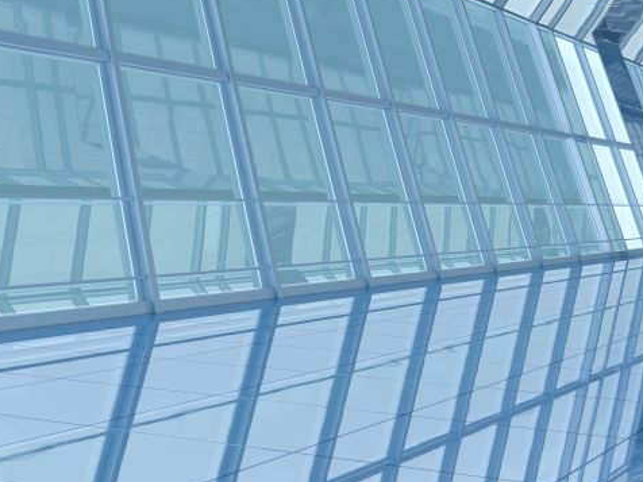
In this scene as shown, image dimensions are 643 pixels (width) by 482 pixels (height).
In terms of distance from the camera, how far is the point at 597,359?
7.70 metres

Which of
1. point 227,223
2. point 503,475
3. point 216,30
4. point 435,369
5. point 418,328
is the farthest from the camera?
point 227,223

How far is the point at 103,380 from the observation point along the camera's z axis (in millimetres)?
6638

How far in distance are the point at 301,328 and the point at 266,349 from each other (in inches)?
51.0

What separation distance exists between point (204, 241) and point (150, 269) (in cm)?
3190

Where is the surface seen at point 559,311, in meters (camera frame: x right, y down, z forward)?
(2.14, 0.57, 11.09)

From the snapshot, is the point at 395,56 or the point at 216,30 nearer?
the point at 216,30

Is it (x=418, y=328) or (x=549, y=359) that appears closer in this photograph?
(x=549, y=359)

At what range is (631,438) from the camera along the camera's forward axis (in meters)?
5.20

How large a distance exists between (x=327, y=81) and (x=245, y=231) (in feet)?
19.0

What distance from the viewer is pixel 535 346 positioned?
27.5 feet

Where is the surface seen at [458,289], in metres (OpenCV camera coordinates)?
(1.53, 0.49, 13.72)

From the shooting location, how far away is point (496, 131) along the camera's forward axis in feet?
64.0

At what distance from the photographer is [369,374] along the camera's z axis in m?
6.94

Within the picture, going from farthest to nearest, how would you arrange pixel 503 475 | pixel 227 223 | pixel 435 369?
pixel 227 223, pixel 435 369, pixel 503 475

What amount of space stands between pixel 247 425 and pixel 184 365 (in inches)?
76.1

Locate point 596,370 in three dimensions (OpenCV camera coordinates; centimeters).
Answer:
(158, 69, 721)

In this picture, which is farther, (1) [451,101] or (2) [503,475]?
(1) [451,101]

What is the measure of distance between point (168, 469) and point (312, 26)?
3698 cm

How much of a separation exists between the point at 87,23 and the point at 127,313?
39.0m

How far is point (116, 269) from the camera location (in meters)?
45.4

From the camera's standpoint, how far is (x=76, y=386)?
6.40 m

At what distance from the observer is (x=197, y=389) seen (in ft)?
20.8
